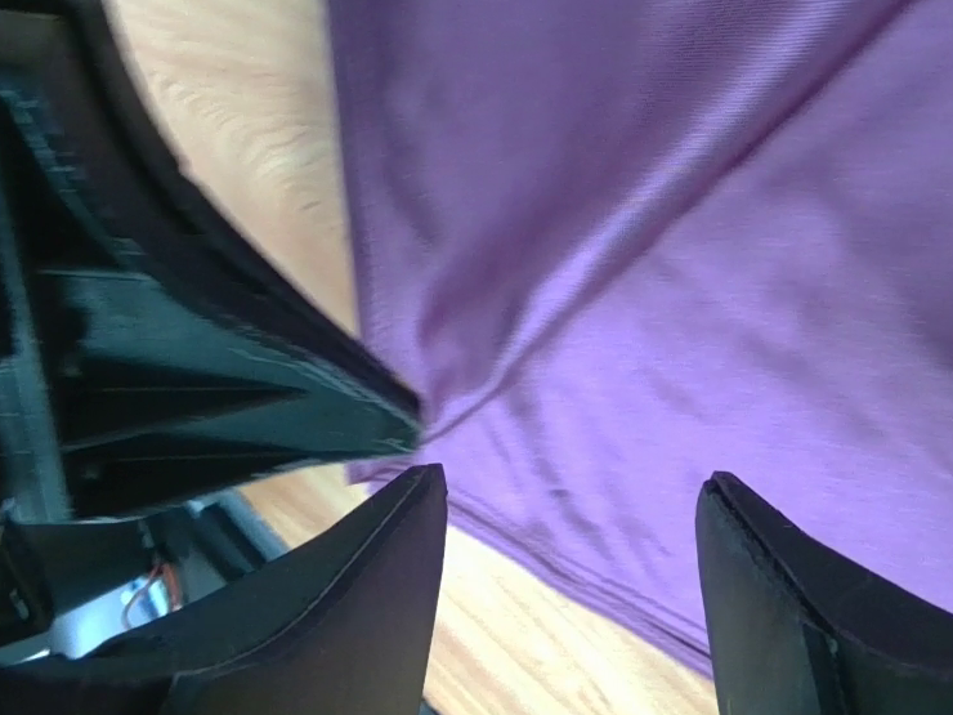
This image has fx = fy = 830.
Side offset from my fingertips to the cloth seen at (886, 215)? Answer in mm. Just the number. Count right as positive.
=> 60
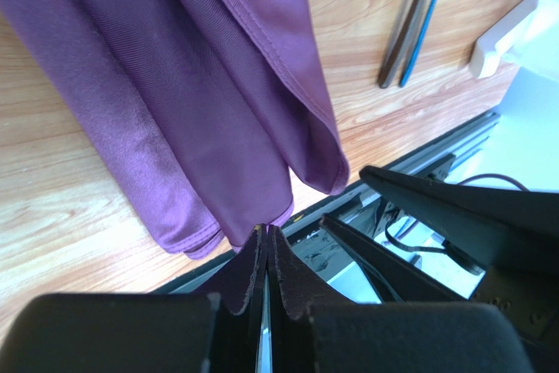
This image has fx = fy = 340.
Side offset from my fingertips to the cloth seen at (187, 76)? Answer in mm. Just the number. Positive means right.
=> -32
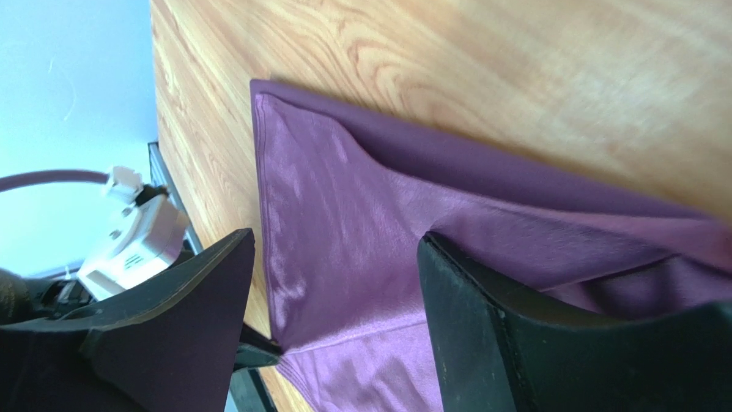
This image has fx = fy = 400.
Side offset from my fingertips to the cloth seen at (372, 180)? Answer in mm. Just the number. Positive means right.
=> 17
